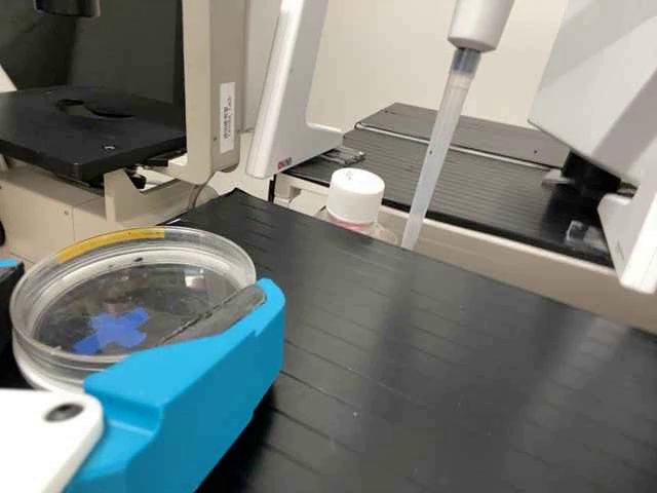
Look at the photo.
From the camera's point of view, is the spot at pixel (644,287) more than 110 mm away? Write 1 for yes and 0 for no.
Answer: 1
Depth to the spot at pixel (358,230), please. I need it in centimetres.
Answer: ~31.6 cm
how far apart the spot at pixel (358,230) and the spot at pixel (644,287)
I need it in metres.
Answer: ~0.174 m
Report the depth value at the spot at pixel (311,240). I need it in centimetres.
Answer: ~27.5 cm
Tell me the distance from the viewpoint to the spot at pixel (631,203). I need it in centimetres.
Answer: ~30.9 cm
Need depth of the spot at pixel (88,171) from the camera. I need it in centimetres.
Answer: ~31.5 cm
